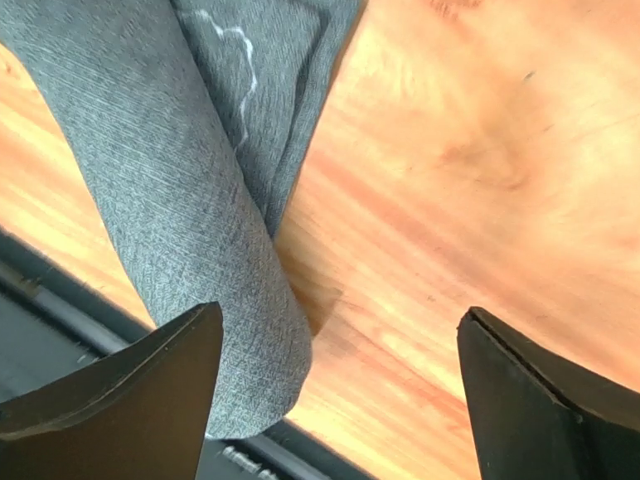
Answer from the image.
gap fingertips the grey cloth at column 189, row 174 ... 8.8 cm
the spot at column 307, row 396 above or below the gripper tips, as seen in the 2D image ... below
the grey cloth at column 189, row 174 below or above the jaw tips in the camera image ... above
